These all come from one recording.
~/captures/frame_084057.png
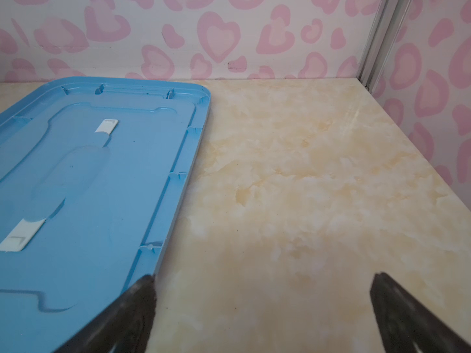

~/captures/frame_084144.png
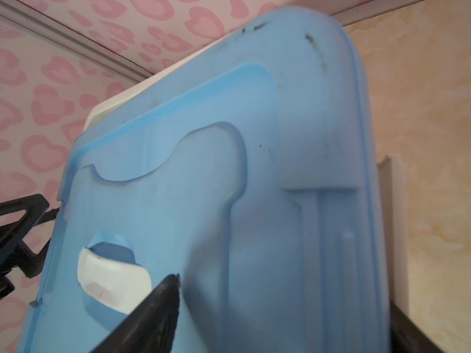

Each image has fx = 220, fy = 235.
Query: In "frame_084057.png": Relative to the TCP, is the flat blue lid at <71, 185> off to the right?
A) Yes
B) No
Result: B
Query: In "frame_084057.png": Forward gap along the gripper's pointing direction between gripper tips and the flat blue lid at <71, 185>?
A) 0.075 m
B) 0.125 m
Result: B
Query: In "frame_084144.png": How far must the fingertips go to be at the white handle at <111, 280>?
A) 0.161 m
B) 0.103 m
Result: B
